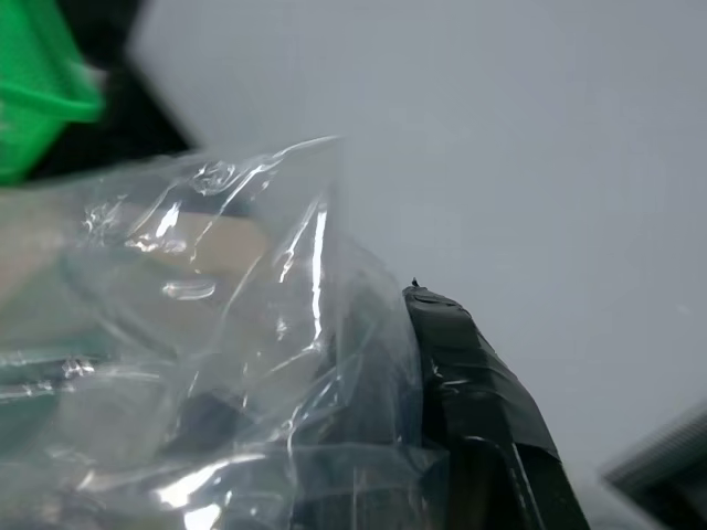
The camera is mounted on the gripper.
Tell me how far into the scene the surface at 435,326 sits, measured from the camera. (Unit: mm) Close to 71 mm.
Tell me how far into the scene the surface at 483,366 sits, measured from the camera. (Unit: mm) Close to 65 mm.
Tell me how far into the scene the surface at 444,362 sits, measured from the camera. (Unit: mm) Close to 65 mm.
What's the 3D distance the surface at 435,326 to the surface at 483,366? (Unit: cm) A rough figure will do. That's roughly 1 cm.
